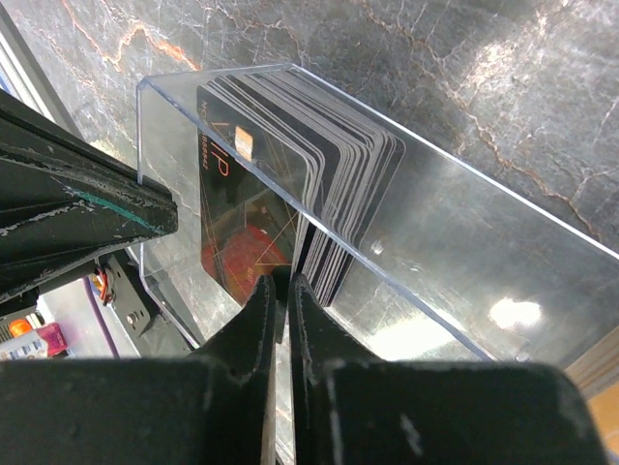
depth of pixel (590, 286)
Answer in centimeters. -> 11.8 cm
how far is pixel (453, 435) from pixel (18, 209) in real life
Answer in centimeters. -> 13.3 cm
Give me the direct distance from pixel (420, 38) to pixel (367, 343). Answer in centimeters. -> 12.4 cm
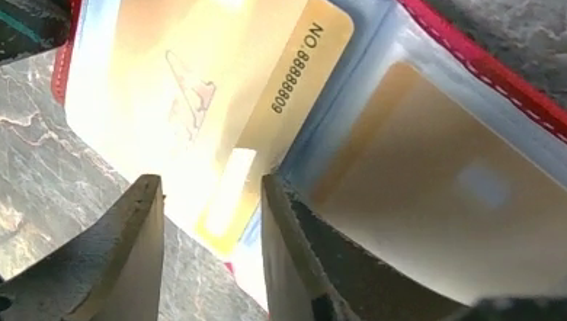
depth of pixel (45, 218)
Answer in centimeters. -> 25.4 cm
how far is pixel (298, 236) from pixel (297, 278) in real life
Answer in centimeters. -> 1.6 cm
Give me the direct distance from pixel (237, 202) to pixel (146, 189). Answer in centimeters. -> 3.4 cm
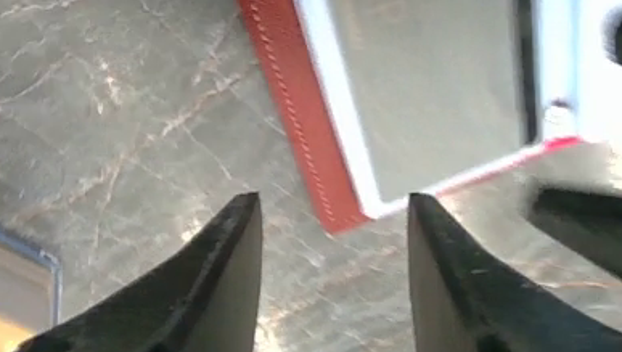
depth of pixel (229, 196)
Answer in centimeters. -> 20.6 cm
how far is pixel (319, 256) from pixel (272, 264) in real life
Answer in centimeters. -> 1.5 cm
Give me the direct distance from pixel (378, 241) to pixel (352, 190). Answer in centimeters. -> 3.0 cm
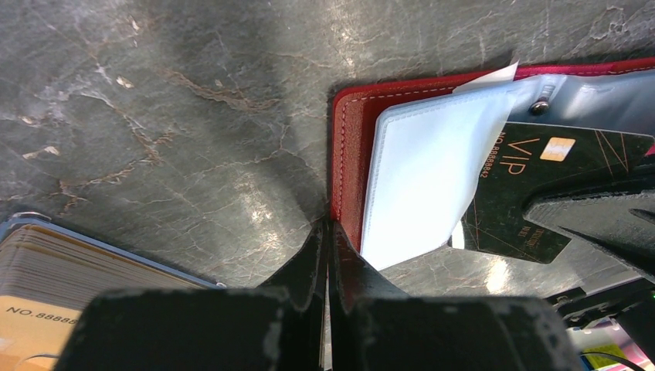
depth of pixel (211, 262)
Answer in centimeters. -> 14.8 cm
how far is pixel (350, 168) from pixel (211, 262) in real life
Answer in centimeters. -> 7.6 cm
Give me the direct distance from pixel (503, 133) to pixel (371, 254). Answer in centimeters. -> 7.8 cm
